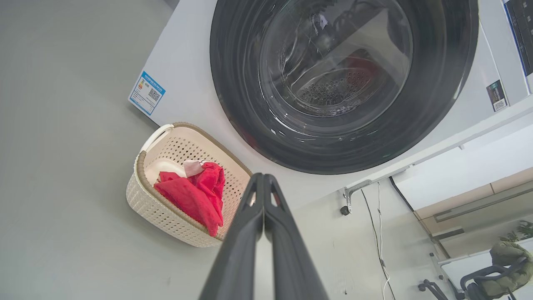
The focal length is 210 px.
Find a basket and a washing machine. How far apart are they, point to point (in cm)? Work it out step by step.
Basket: at (178, 143), depth ≈ 49.9 cm
Washing machine: at (339, 88), depth ≈ 44.8 cm
Offset across the image ≈ 39.1 cm
Depth offset = 49.9 - 44.8 = 5.1 cm
Straight-line distance = √(offset across the image² + depth offset²) = √(39.1² + 5.1²) = 39.4 cm
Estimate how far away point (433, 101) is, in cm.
35.7
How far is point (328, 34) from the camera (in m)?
0.399
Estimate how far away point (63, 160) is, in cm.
38.0
